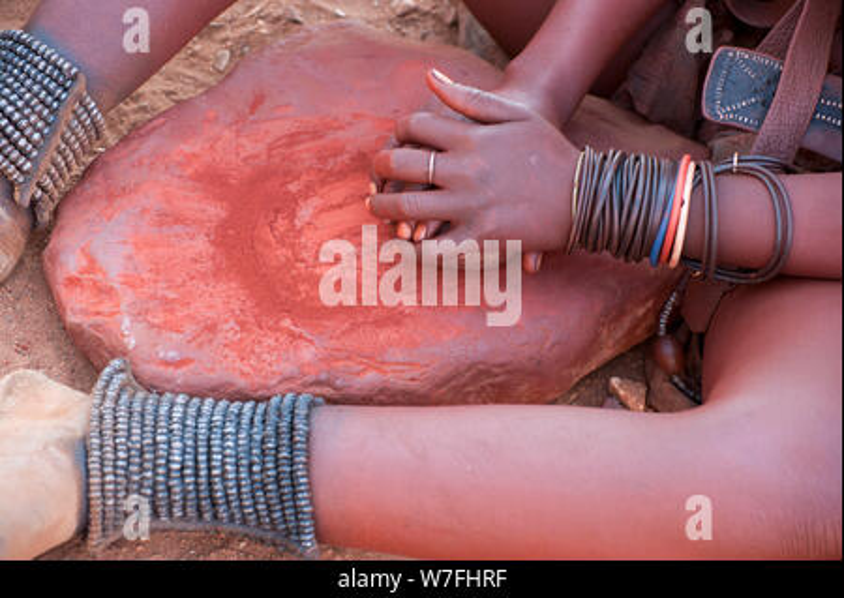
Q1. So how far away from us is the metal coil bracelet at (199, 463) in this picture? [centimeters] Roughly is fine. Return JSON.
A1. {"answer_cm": 81}

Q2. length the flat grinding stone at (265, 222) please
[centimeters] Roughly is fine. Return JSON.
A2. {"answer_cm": 41}

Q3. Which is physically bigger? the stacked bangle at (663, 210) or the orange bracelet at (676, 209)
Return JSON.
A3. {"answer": "stacked bangle"}

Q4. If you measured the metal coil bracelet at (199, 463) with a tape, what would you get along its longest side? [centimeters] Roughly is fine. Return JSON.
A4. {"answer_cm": 13}

